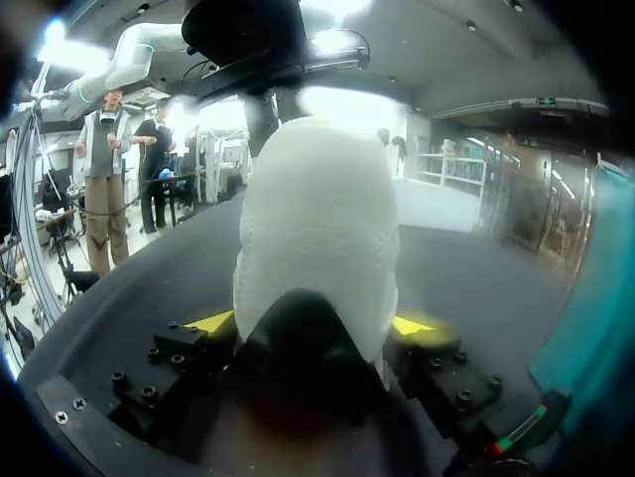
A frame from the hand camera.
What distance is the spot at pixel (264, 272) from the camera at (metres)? Around 0.077 metres
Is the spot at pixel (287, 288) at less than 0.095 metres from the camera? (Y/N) Y
